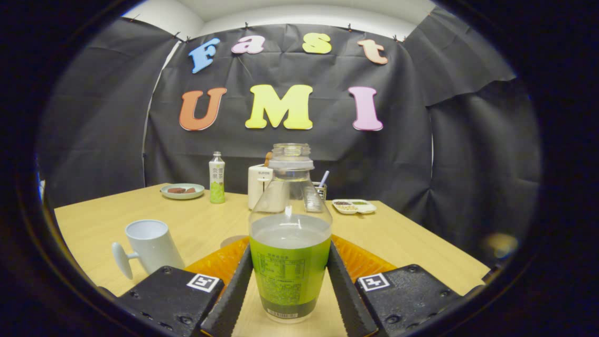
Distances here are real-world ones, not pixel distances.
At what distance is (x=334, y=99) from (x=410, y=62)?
0.72 meters

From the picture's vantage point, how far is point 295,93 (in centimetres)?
81.9

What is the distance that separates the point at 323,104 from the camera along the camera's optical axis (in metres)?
0.81

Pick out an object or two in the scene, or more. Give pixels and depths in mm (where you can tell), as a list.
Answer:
- plate (182,190)
- small green bottle (217,178): 588 mm
- divided tray (354,207): 596 mm
- white box (259,185): 530 mm

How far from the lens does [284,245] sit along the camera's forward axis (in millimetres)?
96

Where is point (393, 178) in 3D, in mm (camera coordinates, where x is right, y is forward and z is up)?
(498, 798, -62)

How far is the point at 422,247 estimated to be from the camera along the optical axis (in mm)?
277

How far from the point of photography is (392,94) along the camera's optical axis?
779mm

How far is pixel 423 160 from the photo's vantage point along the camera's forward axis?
2.485 feet

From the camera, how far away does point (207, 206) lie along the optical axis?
21.93 inches

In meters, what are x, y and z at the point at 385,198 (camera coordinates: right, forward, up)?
(0.460, 0.810, -0.181)

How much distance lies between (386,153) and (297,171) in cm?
82.5

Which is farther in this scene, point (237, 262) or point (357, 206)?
point (357, 206)

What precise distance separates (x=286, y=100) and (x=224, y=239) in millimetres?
774

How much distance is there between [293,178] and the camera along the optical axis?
11.6cm

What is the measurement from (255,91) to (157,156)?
2.607 feet

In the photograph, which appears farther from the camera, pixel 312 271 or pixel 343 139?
pixel 343 139

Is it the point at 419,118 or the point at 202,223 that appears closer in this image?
the point at 202,223
